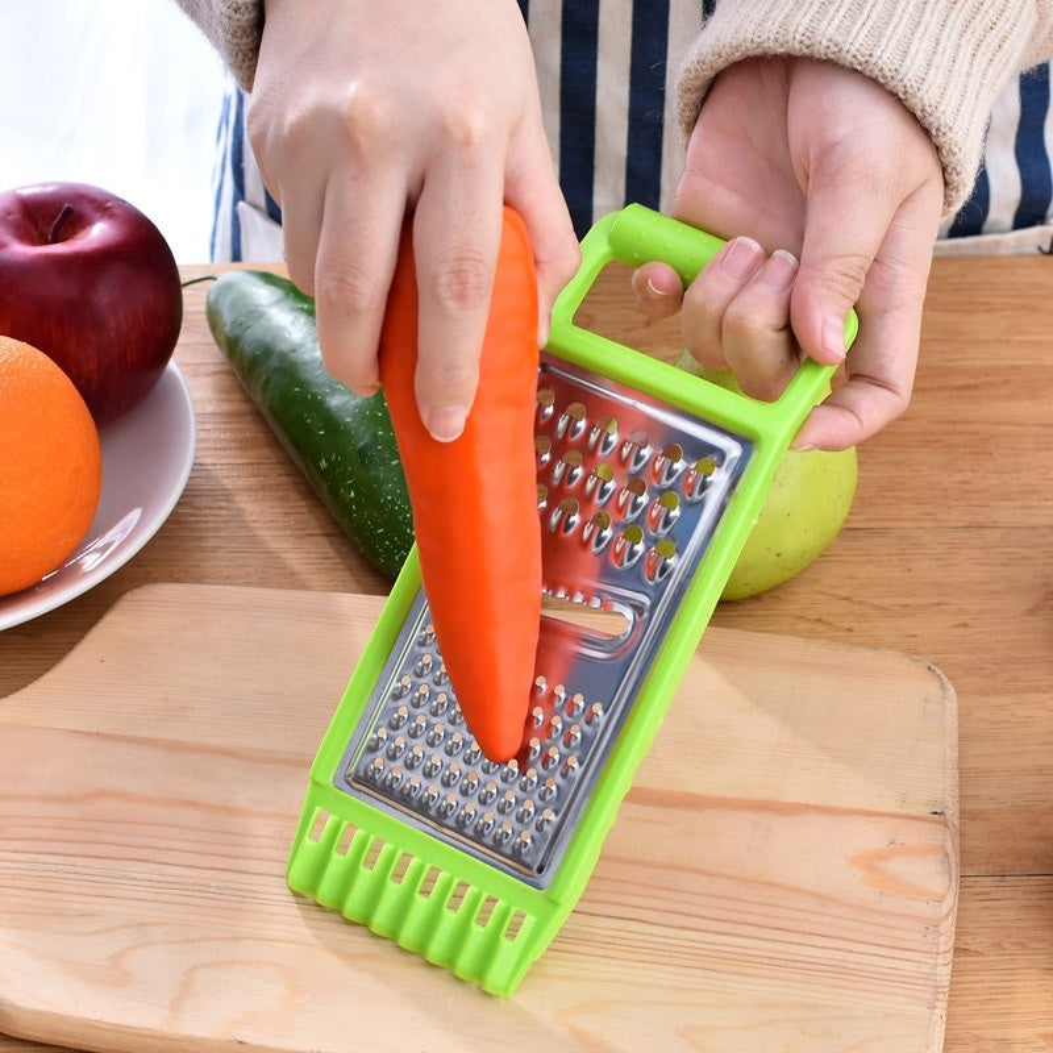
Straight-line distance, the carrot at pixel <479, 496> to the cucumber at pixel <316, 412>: 20.4 cm.
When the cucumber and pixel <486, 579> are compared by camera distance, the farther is the cucumber.
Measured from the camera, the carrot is 54.3 cm away.
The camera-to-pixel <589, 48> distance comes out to 80.9 cm.
